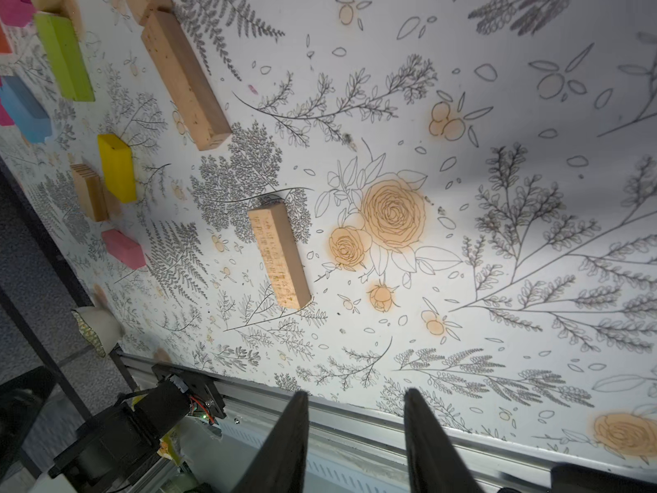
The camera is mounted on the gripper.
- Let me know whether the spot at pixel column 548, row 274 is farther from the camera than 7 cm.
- yes
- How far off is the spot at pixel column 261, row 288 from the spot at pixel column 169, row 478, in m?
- The distance is about 0.753 m.
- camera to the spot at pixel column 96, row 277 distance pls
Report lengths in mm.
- 528 mm from the camera.
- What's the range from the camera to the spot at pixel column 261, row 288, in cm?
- The spot at pixel column 261, row 288 sits about 25.8 cm away.
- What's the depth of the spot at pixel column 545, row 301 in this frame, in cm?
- Close to 12.7 cm.
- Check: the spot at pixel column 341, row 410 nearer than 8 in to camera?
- no
